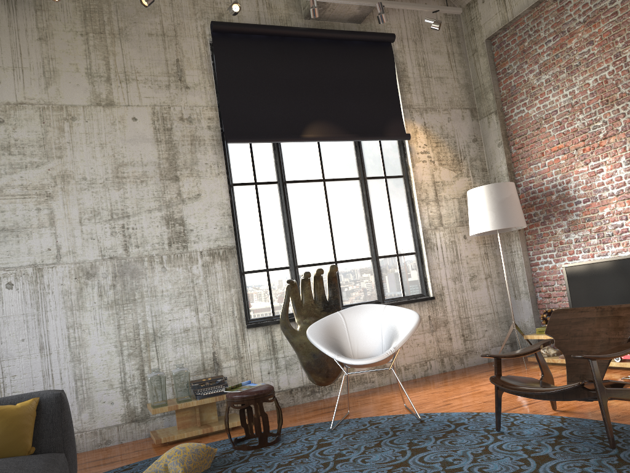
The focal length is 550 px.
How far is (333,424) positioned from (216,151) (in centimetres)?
326

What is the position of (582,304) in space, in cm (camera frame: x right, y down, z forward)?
(302, 57, 616)

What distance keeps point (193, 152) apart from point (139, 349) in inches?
87.7

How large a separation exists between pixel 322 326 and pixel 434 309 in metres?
2.39

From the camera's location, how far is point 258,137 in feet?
20.7

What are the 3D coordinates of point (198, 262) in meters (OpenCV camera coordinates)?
(-1.28, 0.09, 5.99)

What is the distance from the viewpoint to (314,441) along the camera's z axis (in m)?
4.46

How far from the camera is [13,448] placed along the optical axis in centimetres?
283

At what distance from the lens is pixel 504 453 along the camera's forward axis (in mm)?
3475

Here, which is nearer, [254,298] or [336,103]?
[254,298]

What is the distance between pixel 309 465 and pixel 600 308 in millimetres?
2474

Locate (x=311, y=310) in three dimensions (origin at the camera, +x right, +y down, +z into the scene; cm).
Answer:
(-4, 61, 593)

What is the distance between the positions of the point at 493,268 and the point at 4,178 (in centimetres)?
599

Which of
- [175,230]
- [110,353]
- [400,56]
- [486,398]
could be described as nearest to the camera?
[486,398]

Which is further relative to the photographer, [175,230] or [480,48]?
[480,48]

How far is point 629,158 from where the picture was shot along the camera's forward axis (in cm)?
584

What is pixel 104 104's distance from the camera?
230 inches

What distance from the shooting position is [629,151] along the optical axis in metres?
5.84

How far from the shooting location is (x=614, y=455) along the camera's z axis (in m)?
3.17

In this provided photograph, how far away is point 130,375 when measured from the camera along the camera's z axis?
18.3 ft

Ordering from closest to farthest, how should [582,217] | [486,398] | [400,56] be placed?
[486,398]
[582,217]
[400,56]

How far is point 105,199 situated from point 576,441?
4799mm

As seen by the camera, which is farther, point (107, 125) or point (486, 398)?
point (107, 125)
